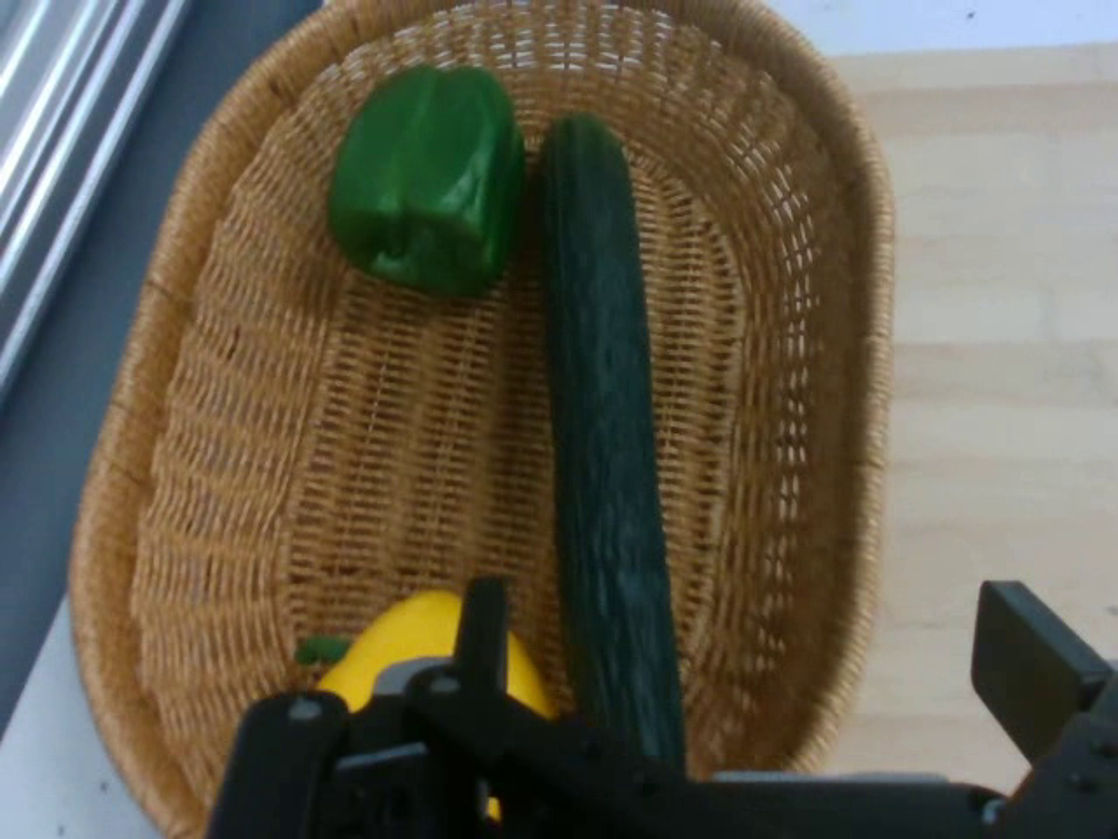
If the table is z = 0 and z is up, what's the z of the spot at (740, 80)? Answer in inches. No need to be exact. about 2 in
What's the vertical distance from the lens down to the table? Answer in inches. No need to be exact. about 16 in
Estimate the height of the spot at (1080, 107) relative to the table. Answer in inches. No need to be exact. about 0 in
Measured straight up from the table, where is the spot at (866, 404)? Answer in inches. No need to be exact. about 3 in
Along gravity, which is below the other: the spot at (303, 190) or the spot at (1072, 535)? the spot at (1072, 535)
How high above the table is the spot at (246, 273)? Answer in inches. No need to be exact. about 1 in
